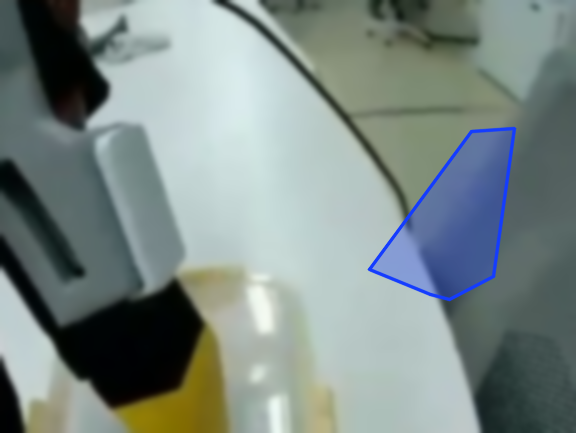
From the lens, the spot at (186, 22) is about 86.5 centimeters away.
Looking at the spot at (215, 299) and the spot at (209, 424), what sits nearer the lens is the spot at (209, 424).
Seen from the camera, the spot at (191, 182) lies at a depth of 34.2 centimeters.
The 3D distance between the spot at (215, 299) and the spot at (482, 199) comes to 18.6 centimeters.
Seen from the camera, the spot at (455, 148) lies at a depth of 182.9 centimeters.
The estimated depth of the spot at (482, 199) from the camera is 22.8 centimeters.
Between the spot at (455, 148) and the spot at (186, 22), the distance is 145.5 centimeters.
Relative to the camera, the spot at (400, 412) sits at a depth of 18.3 centimeters.
